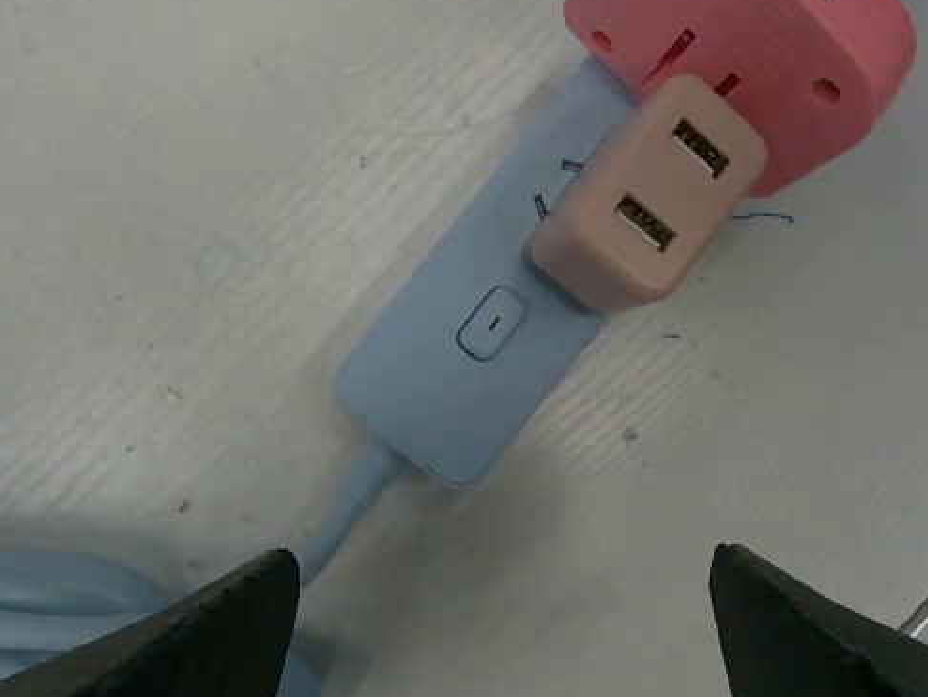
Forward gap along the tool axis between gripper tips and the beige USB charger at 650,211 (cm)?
4.2
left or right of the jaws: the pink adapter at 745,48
right
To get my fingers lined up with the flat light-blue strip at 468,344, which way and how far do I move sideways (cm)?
1.1 left
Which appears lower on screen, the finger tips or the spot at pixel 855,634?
the spot at pixel 855,634
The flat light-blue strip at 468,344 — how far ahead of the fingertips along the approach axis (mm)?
62
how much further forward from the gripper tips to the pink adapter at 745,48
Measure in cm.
6.9
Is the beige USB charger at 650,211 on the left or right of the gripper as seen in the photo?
right
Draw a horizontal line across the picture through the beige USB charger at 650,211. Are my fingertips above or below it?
below
